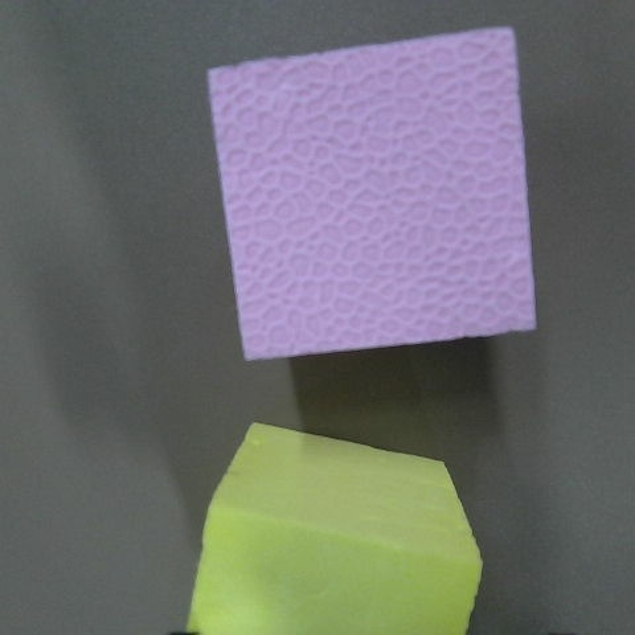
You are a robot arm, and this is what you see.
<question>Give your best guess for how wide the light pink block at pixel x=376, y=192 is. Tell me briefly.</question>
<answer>Approximately 61 millimetres.</answer>
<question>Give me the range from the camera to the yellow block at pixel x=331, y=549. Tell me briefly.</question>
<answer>About 135 millimetres.</answer>
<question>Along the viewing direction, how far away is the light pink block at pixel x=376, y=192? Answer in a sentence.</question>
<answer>It's about 124 millimetres away.</answer>
